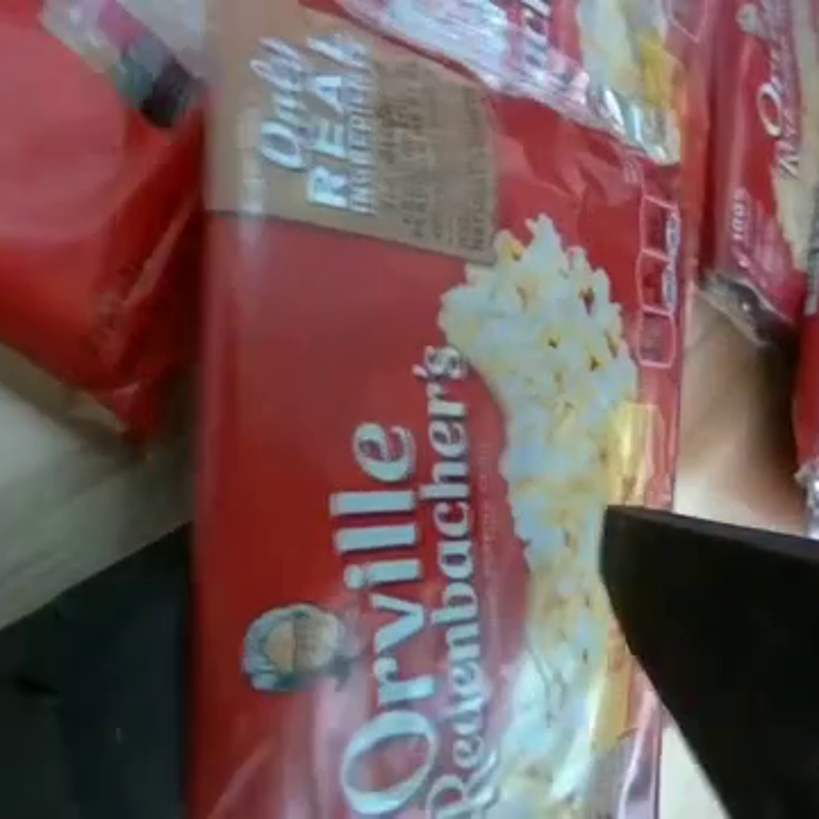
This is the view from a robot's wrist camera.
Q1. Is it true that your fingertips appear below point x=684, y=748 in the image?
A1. no

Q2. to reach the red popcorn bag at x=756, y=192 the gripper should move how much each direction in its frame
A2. 9.8 cm right, 4.6 cm up and 10.4 cm forward

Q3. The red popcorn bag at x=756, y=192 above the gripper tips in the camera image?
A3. yes

